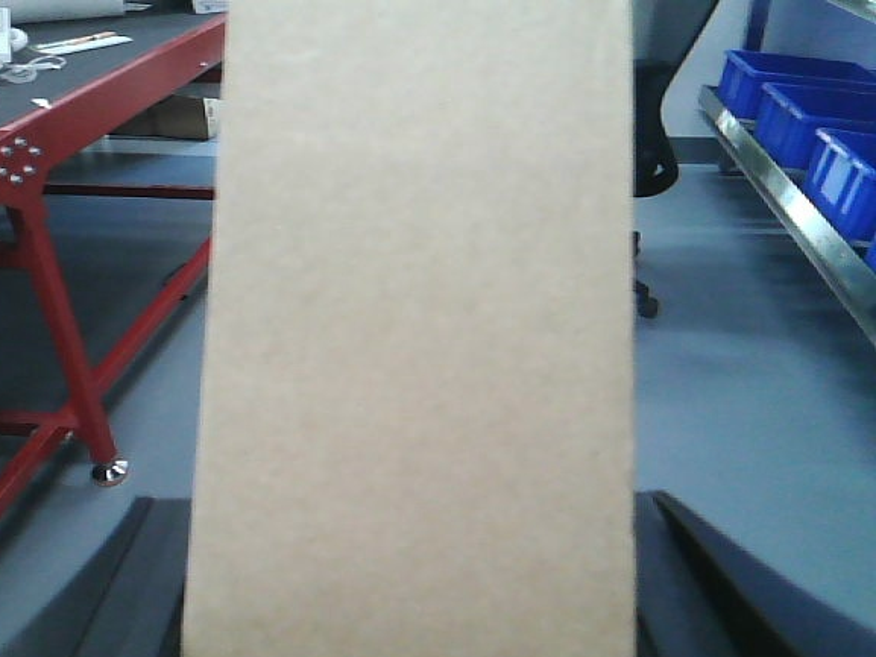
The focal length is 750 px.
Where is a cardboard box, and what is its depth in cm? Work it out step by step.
Position in the image: (413, 304)
Endpoints: (204, 364), (632, 364)
Size in pixels = 632 - 204 = 428 px
Real size ≈ 4.5 cm
Distance = focal length · real size / size in pixels = 750 · 4.5 / 428 = 7.9 cm
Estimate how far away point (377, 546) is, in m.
0.08
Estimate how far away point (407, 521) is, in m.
0.08
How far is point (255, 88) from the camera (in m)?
0.08
